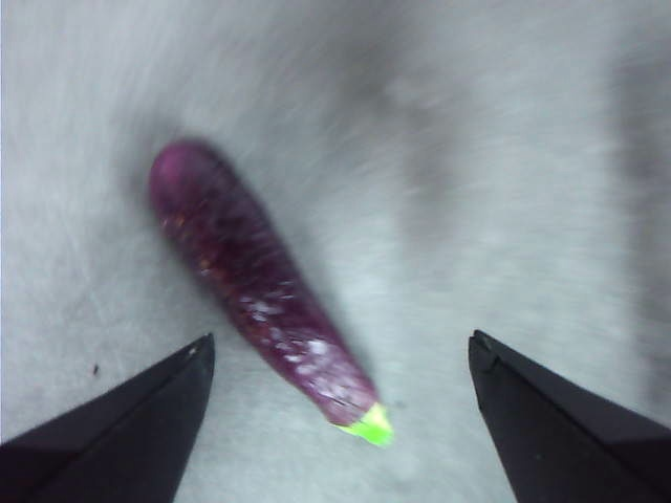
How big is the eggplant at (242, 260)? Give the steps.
Actual size: about 17.8 cm
Endpoints: (162, 150), (377, 445)
Size in the image = sqrt((377 - 162)^2 + (445 - 150)^2) = 365 px
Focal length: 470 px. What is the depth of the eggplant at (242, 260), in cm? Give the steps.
Depth = focal length * actual size / size in the image = 470 * 17.8 / 365 = 22.9 cm
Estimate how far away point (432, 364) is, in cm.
25.9
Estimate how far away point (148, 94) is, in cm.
22.7
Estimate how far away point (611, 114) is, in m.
0.30
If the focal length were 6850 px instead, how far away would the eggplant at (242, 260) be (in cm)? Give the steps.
Depth = focal length * actual size / size in the image = 6850 * 17.8 / 365 = 334.1 cm
